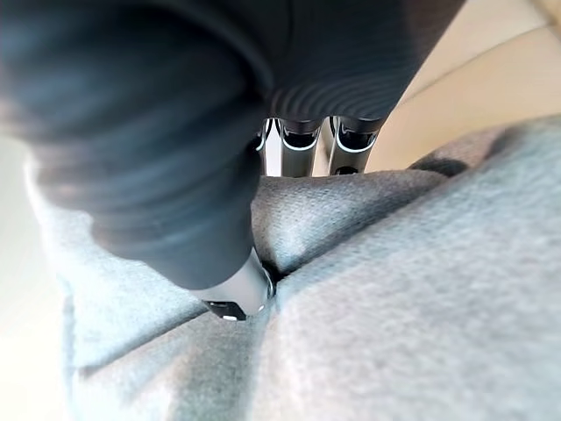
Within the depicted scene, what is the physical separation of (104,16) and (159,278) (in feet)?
0.29

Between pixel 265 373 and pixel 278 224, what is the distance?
4.7 cm

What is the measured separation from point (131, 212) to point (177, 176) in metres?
0.01

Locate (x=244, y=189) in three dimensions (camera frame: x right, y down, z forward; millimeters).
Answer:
(-7, -8, 63)

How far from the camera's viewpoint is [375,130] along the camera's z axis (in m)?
0.12

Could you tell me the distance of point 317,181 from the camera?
0.10m

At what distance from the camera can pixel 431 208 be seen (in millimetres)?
76

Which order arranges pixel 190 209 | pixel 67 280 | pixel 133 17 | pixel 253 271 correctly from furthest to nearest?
pixel 67 280, pixel 253 271, pixel 190 209, pixel 133 17

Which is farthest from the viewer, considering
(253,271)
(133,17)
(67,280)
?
(67,280)

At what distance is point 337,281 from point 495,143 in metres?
0.06

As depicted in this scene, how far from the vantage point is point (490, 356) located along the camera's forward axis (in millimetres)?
53

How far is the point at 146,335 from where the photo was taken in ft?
0.35

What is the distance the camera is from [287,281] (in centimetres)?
9.0

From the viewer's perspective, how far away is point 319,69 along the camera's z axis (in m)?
0.06

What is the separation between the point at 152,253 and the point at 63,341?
0.265ft

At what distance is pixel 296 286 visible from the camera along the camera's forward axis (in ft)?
0.28

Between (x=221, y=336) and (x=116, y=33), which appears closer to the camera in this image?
(x=116, y=33)

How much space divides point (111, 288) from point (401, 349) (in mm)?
103

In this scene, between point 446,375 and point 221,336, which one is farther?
point 221,336

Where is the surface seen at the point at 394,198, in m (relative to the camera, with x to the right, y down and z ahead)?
(0.040, -0.008, 0.088)

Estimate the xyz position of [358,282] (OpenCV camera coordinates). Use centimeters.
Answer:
(2.5, 1.8, 7.8)

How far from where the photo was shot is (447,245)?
0.227 ft
